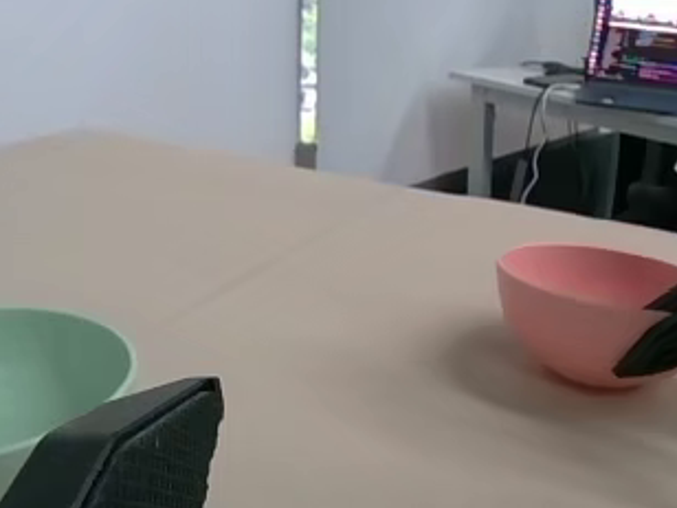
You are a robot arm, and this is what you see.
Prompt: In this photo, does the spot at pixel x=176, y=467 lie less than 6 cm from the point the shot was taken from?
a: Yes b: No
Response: b: No

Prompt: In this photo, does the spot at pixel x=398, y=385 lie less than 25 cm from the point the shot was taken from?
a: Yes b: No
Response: b: No

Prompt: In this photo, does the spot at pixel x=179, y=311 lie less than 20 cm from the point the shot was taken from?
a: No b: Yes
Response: a: No

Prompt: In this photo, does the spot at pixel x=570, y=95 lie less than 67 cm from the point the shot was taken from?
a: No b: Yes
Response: a: No

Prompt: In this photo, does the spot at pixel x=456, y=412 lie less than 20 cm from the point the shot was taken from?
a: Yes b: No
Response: b: No

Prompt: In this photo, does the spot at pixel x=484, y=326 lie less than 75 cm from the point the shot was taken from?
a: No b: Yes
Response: b: Yes

